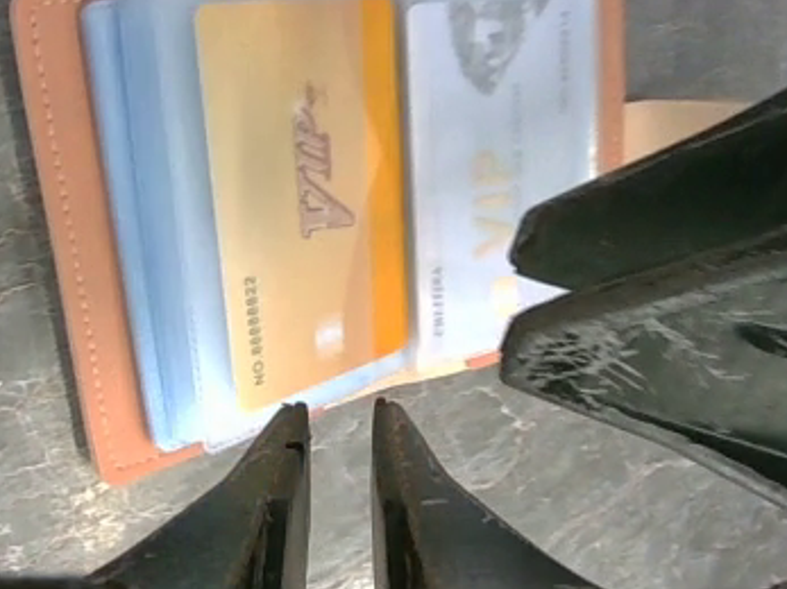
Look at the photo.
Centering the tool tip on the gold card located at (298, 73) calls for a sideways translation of 0.8 centimeters to the left.
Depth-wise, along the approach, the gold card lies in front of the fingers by 7.9 centimeters.
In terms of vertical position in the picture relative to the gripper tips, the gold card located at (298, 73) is further up.
